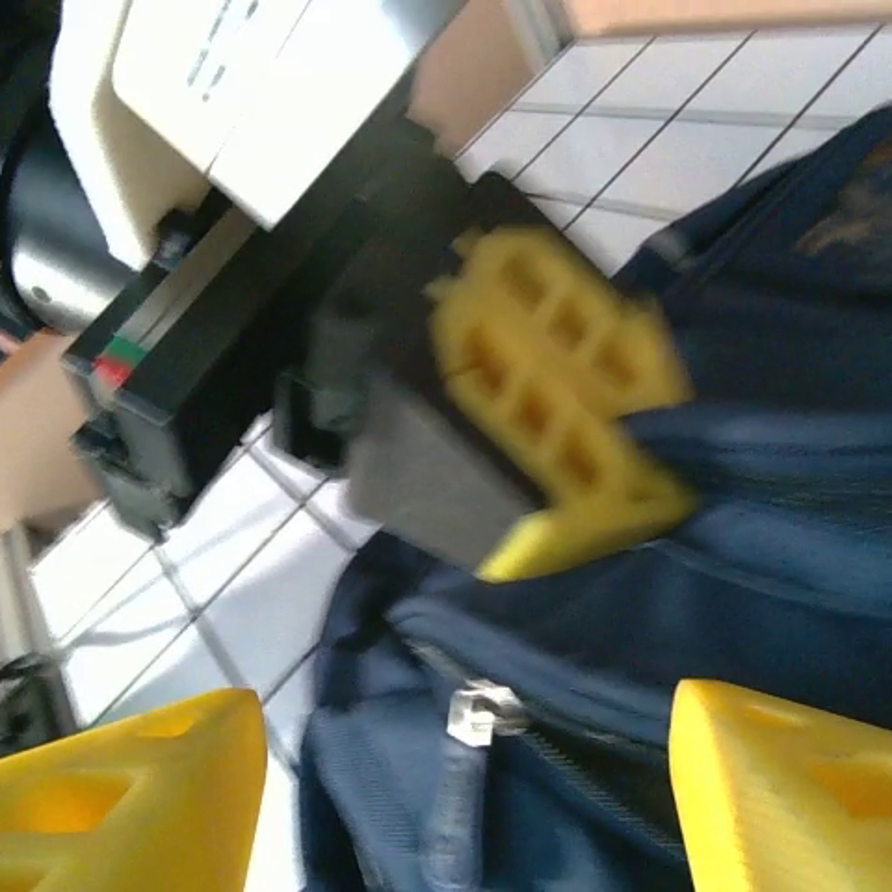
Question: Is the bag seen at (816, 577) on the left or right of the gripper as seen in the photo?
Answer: Right, as far as I can tell.

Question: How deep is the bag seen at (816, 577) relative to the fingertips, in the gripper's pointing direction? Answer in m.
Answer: Roughly 0.034 meters.

